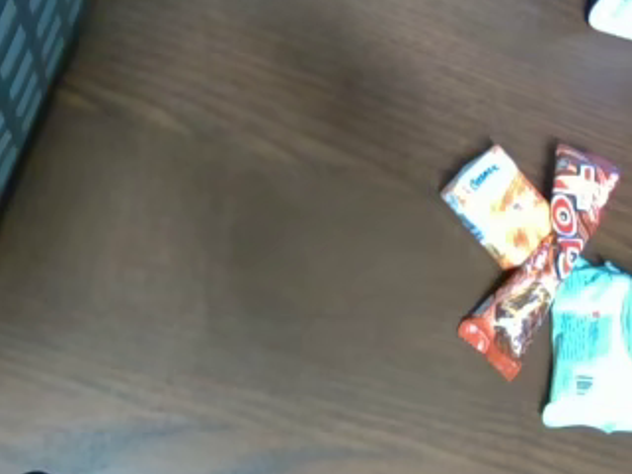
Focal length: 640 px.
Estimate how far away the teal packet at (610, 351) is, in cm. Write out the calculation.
Real size ≈ 11.9 cm
Edges: (605, 431), (617, 270)
Apparent size = √((617 - 605)² + (431 - 270)²) = 161 px
Distance = focal length × real size / apparent size = 640 × 11.9 / 161 = 47.3 cm
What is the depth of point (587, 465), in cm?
45.8
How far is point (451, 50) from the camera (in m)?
0.494
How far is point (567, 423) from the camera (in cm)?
45.6
